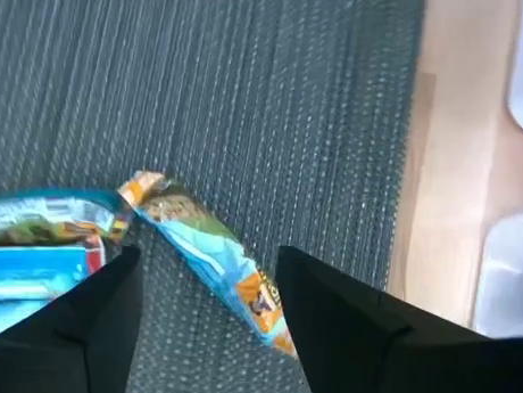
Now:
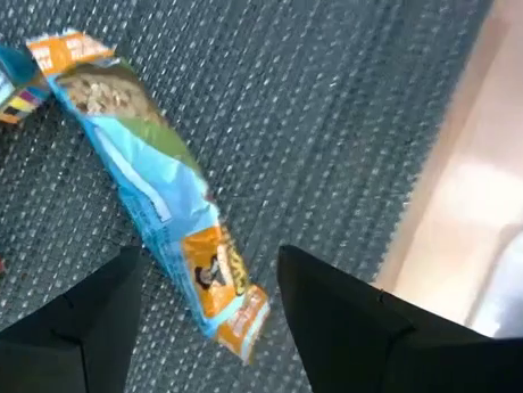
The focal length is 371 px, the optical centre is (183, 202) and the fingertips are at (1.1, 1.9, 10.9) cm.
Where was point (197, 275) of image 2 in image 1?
[251, 307]
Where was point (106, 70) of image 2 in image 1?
[165, 191]
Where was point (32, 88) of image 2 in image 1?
[124, 212]
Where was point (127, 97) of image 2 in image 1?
[181, 205]
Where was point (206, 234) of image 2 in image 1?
[250, 278]
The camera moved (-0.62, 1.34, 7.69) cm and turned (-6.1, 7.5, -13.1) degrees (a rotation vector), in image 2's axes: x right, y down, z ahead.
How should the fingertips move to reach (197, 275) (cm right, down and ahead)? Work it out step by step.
Match in image 1: (251, 307)
Lens distortion: small
Without the rotation = (251, 307) rotated by (6.1, -7.5, 13.1) degrees = (181, 271)
Parallax in x = 181 - 197 = -16 px
Pixels from centre = 181 - 183 = -2 px
Depth = (focal length * move right - pixels from centre * move ahead) / parallax = (371 * (-0.62) - (-2) * 7.69) / (-16) = (-230.02 - (-15.38)) / (-16) = -214.64 / (-16) = 13.4 cm
Right of the camera = (x - centre x) * depth / focal length = (197 - 183) * 13.4 / 371 = 0.5 cm
Down from the camera = (y - centre y) * depth / focal length = (275 - 202) * 13.4 / 371 = 2.6 cm
Offset = (right, down, depth) - fingertips = (0.5, 2.6, 13.4) - (1.1, 1.9, 10.9) = (-0.6, 0.7, 2.5) cm
Between the fingers? no
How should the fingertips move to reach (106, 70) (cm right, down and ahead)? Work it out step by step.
Match in image 1: (165, 191)
Lens distortion: small
Without the rotation = (165, 191) rotated by (6.1, -7.5, 13.1) degrees = (123, 141)
Parallax in y = 141 - 70 = 71 px
Pixels from centre = 141 - 202 = -61 px
Depth = (focal length * move down - pixels from centre * move ahead) / parallax = (371 * 1.34 - (-61) * 7.69) / 71 = (497.14 - (-469.09)) / 71 = 966.23 / 71 = 13.6 cm
Right of the camera = (x - centre x) * depth / focal length = (106 - 183) * 13.6 / 371 = -2.8 cm
Down from the camera = (y - centre y) * depth / focal length = (70 - 202) * 13.6 / 371 = -4.8 cm
Offset = (right, down, depth) - fingertips = (-2.8, -4.8, 13.6) - (1.1, 1.9, 10.9) = (-3.9, -6.7, 2.7) cm
Between the fingers? no
